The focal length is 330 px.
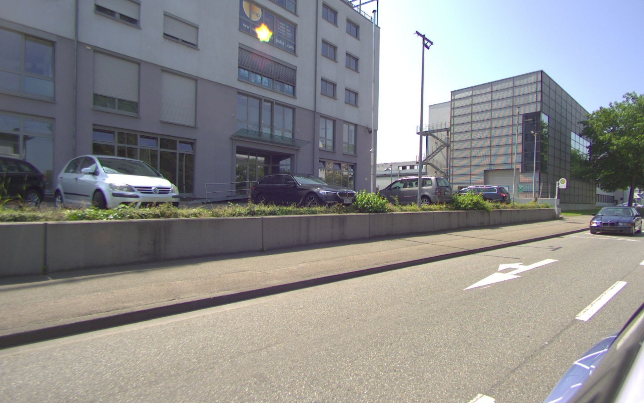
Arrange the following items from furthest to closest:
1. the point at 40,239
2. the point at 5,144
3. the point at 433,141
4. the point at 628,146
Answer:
the point at 433,141, the point at 628,146, the point at 5,144, the point at 40,239

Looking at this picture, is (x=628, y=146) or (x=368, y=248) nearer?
(x=368, y=248)

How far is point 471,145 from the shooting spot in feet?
142

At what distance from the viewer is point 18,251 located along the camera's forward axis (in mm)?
5354

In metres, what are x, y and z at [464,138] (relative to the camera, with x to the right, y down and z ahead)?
(19.42, -7.55, 44.11)

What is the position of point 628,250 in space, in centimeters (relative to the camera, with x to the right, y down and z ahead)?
(979, 158, 1049)

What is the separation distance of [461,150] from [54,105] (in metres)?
42.8

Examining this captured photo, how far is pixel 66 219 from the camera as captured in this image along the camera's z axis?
19.9 ft

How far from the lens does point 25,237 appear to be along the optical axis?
5.41 metres

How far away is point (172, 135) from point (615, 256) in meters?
18.7

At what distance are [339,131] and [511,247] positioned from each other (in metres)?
18.7

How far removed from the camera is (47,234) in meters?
5.62

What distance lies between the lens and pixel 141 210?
7.02 meters

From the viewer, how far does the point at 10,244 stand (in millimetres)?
5292

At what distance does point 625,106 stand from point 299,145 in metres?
40.9

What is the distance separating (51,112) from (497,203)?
2267cm

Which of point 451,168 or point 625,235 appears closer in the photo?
point 625,235

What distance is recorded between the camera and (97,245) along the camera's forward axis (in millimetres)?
6048

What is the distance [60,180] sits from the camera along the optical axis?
28.9ft

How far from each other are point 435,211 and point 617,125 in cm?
4316

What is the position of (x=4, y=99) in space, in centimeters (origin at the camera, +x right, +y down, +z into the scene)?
(-1219, -368, 1296)

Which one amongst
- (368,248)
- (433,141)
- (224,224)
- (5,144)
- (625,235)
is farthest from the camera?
(433,141)

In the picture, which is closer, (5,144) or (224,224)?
(224,224)
